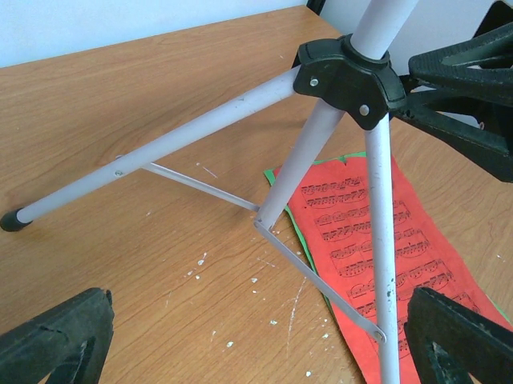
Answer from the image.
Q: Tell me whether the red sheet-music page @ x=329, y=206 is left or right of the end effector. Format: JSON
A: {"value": "right"}
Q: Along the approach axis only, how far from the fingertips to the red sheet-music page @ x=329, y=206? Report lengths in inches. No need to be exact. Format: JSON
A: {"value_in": 12}
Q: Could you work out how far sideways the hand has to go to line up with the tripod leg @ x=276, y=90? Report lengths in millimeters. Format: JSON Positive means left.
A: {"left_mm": -10}
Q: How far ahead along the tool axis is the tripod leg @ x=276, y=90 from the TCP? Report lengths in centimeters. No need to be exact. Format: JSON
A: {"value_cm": 12}
